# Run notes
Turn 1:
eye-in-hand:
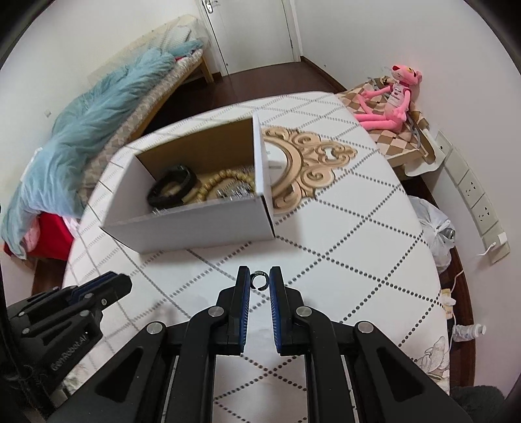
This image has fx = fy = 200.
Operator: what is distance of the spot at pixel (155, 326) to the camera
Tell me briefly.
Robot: 60 millimeters or so.
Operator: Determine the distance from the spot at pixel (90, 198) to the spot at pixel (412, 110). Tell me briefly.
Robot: Just about 1017 millimeters.
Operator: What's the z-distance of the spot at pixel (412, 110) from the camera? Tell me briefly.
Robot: Close to 482 millimeters.
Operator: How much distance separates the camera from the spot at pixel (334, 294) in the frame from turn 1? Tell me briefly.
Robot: It's about 158 millimeters away.
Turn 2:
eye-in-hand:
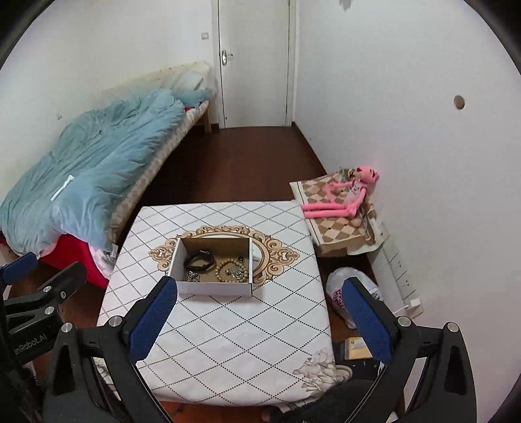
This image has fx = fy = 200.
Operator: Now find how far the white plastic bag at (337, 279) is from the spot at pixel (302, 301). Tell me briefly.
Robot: ~474 millimeters
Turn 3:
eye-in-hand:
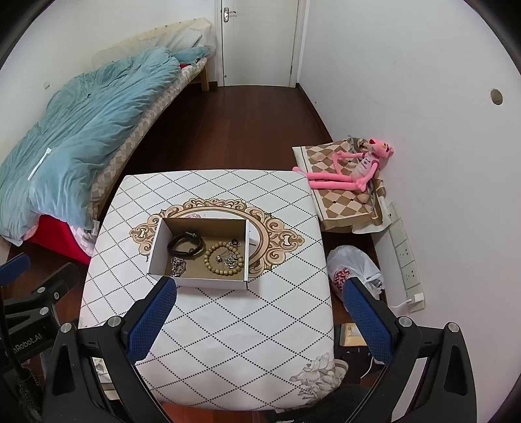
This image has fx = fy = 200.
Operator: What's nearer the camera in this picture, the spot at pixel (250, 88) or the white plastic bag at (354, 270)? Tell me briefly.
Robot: The white plastic bag at (354, 270) is closer.
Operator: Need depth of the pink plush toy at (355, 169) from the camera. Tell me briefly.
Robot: It's about 796 millimeters away.
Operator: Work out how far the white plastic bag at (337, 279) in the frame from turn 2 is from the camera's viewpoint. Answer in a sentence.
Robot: The camera is 819 millimeters from the white plastic bag at (337, 279) in the frame from turn 2.
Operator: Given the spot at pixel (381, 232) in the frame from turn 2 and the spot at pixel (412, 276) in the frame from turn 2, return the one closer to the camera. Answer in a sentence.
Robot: The spot at pixel (412, 276) in the frame from turn 2 is the nearer one.
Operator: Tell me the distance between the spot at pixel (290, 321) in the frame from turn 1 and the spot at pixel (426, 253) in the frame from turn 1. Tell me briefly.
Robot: The distance is about 178 millimeters.
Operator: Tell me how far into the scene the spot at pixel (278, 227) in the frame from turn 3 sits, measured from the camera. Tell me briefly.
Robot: 453 millimeters or so.
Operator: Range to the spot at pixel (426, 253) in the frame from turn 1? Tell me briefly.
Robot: It's 150 millimeters away.
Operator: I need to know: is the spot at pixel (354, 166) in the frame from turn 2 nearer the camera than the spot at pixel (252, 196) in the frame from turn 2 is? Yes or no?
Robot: Yes
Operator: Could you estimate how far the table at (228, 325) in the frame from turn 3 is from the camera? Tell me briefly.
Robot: Approximately 334 millimeters.
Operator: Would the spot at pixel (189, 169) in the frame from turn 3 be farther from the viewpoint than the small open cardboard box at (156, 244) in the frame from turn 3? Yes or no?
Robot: Yes
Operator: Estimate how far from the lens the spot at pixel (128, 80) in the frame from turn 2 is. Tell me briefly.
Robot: Roughly 1641 millimeters from the viewpoint.
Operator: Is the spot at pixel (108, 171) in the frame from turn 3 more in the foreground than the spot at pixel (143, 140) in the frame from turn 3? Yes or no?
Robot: Yes
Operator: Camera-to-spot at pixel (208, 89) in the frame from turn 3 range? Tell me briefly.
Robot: It's about 1942 millimeters away.
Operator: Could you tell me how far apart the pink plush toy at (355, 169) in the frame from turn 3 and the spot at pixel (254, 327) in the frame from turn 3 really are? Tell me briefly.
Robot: It comes to 763 millimeters.
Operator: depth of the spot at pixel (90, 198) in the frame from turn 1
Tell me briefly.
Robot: It's roughly 340 millimeters from the lens.
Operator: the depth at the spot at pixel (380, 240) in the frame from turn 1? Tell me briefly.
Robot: 172 millimeters from the camera.
